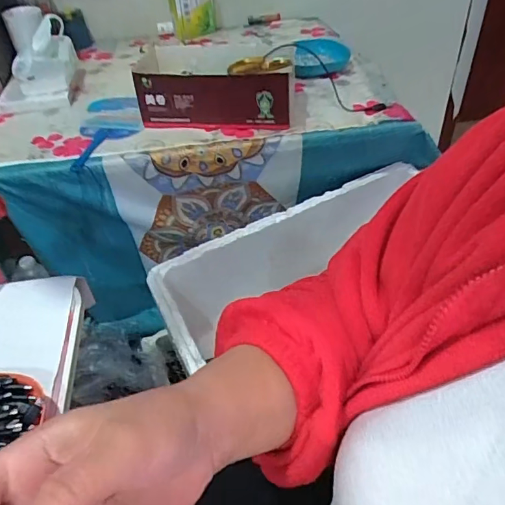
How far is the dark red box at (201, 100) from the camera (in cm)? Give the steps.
Opposite edges: (136, 100), (290, 102)
Real span: about 25.0 cm
Span in pixels = sqrt((290 - 136)^2 + (102 - 100)^2) = 154 px
Focal length: about 470 px
Depth = focal length * real span / span in pixels = 470 * 25.0 / 154 = 76.3 cm
